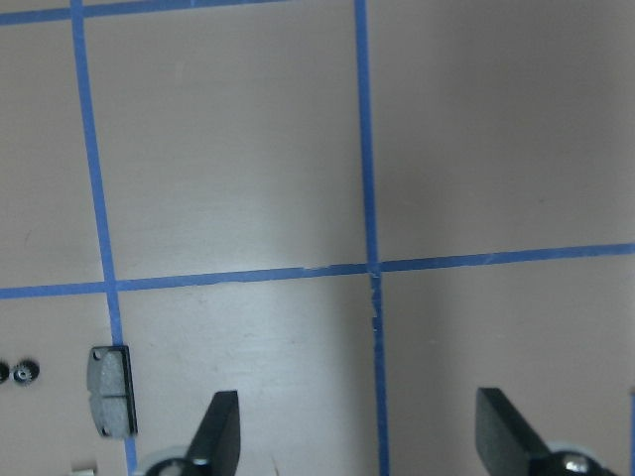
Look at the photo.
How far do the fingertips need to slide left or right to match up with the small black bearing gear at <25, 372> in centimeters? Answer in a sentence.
The horizontal offset in the image from the tool tip to the small black bearing gear at <25, 372> is 28.5 cm left.

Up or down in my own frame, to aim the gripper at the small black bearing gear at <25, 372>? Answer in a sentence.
In the end effector's frame, the vertical direction toward the small black bearing gear at <25, 372> is down.

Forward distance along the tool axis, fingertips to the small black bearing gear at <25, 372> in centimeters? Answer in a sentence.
To be level with the small black bearing gear at <25, 372>, the gripper must still advance 24.9 cm.

